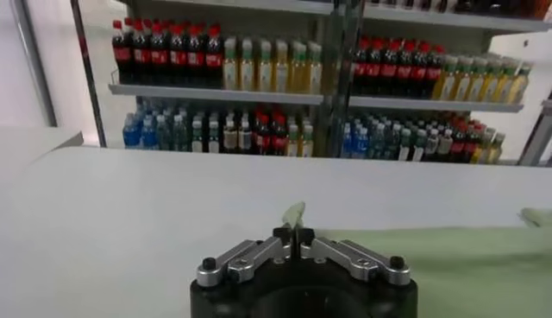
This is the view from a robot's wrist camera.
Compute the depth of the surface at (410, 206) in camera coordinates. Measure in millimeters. 378
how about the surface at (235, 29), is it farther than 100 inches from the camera no
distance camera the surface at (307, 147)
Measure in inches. 52.5
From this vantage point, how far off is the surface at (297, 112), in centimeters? 146.0
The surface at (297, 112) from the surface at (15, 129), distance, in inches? 44.7
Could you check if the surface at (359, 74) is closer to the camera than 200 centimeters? yes
